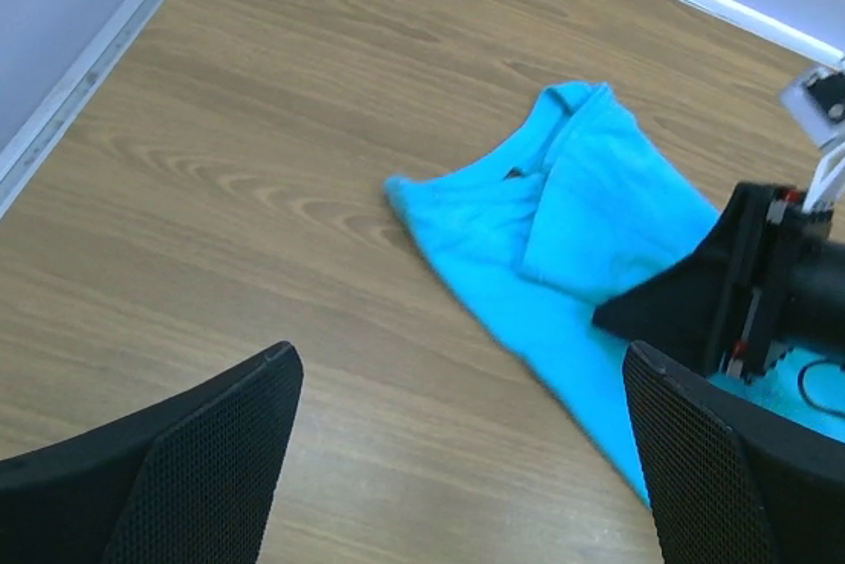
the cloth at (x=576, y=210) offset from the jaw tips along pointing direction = 21.5 centimetres.
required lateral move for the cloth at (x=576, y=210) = Right.
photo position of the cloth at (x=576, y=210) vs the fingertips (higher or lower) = Higher.
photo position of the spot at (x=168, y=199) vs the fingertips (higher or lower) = Higher.
